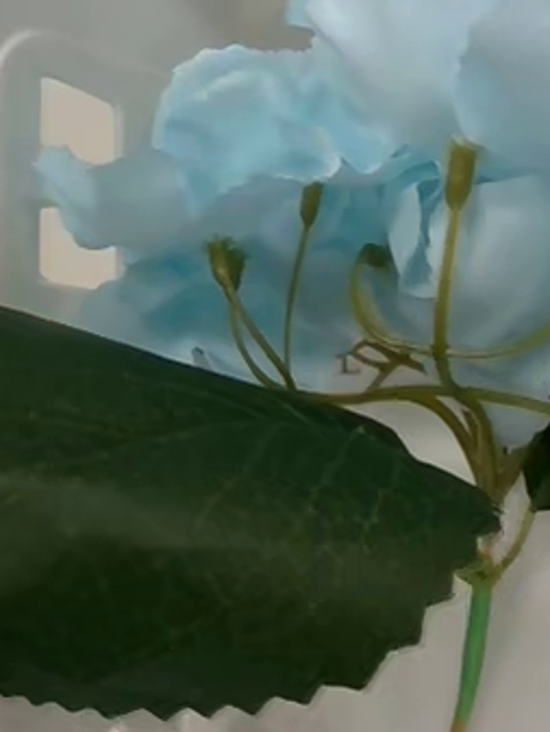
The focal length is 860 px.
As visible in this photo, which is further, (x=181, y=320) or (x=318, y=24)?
(x=181, y=320)

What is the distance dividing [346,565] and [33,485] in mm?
41

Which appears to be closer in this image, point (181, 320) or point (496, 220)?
point (496, 220)

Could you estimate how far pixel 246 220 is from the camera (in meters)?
0.137

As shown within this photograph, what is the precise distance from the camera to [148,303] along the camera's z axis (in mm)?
158

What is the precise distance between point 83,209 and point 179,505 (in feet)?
0.184

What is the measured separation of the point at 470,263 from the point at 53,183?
0.219ft

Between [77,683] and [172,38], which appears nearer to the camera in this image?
[77,683]

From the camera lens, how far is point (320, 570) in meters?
0.100

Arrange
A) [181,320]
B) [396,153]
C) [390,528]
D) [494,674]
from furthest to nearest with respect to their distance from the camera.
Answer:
[494,674] → [181,320] → [396,153] → [390,528]

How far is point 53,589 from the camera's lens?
10.5cm

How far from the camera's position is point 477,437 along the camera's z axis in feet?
0.506

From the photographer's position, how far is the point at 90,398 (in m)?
0.119

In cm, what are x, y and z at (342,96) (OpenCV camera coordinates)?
(1.0, -4.0, 12.5)

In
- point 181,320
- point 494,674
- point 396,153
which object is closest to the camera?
point 396,153

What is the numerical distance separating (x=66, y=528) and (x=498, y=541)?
0.110m

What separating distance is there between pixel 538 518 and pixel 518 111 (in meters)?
0.105

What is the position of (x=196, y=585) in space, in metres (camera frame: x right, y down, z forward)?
(-0.009, 0.026, 0.102)

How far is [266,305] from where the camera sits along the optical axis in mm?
154

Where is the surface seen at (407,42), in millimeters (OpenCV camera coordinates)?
(18, -43, 112)

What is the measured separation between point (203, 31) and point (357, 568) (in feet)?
0.497

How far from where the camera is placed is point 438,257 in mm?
123

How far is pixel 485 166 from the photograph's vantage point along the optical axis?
116 millimetres
